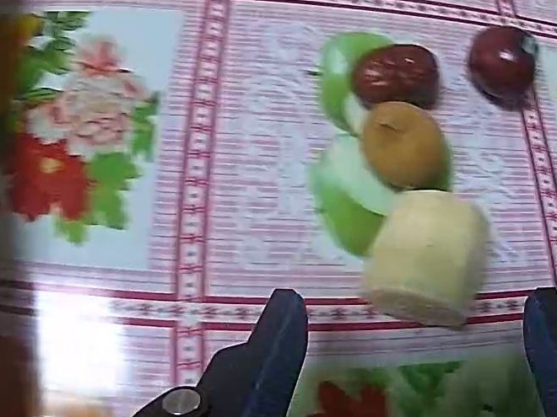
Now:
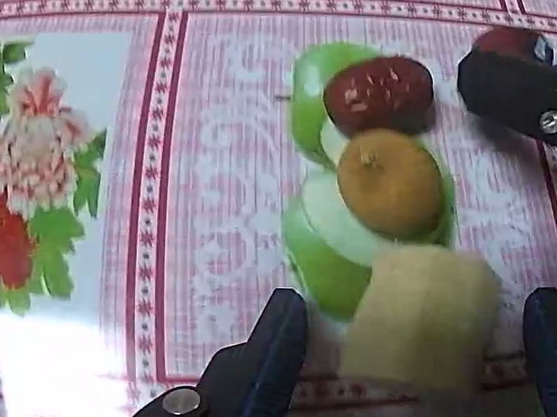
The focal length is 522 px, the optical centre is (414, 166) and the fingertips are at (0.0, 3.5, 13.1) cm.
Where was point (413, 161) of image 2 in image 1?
[423, 130]
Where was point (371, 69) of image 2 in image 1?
[389, 54]
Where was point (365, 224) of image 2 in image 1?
[380, 179]
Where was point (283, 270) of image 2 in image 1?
[311, 213]
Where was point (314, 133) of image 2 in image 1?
[339, 104]
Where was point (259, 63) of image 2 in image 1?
[293, 44]
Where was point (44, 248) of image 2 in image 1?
[101, 186]
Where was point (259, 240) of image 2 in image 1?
[291, 187]
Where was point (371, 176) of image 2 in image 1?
[390, 138]
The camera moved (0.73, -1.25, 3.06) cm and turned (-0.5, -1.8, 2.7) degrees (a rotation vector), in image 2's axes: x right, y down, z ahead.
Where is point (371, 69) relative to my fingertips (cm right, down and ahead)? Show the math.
In image 1: (389, 54)
Lens distortion: small
Without the rotation = (389, 54) rotated by (0.5, 1.8, -2.7) degrees = (400, 50)
Disparity in x = 400 - 371 = 29 px
Pixels from centre = 400 - 414 = -14 px
Depth = (focal length * move right - pixels from centre * move ahead) / disparity = (522 * 0.73 - (-14) * 3.06) / 29 = (381.06 - (-42.84)) / 29 = 423.9 / 29 = 14.6 cm
Right of the camera = (x - centre x) * depth / focal length = (371 - 414) * 14.6 / 522 = -1.2 cm
Down from the camera = (y - centre y) * depth / focal length = (69 - 166) * 14.6 / 522 = -2.7 cm
Offset = (right, down, depth) - fingertips = (-1.2, -2.7, 14.6) - (0.0, 3.5, 13.1) = (-1.2, -6.2, 1.5) cm
Between the fingers? no
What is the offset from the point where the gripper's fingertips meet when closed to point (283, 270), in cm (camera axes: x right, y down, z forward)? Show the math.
In image 1: (311, 213)
Lens distortion: too large to triangulate
Estimated depth ~ 12.9 cm
Right of the camera = (x - centre x) * depth / focal length = (283 - 414) * 12.9 / 522 = -3.2 cm
Down from the camera = (y - centre y) * depth / focal length = (270 - 166) * 12.9 / 522 = 2.6 cm
Offset = (right, down, depth) - fingertips = (-3.2, 2.6, 12.9) - (0.0, 3.5, 13.1) = (-3.2, -0.9, -0.2) cm
Between the fingers? maybe
